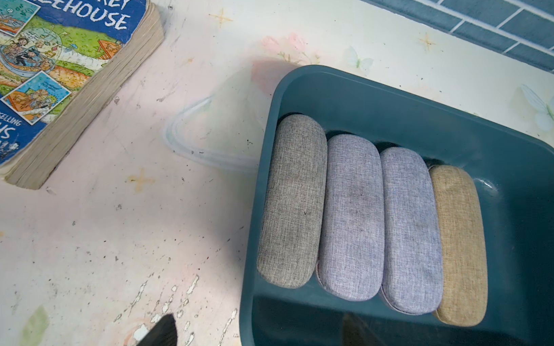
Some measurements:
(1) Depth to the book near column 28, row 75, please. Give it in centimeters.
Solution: 18.0 cm
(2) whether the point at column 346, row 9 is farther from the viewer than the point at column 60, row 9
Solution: yes
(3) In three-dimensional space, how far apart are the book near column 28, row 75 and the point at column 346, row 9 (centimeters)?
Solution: 39.3 cm
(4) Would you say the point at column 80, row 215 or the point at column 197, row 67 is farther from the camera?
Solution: the point at column 197, row 67
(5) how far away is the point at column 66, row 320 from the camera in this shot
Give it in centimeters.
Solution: 16.5 cm
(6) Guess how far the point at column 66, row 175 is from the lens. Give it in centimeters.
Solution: 19.4 cm
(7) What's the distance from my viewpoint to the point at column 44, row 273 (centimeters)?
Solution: 16.9 cm
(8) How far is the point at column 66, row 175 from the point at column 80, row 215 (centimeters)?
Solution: 3.8 cm
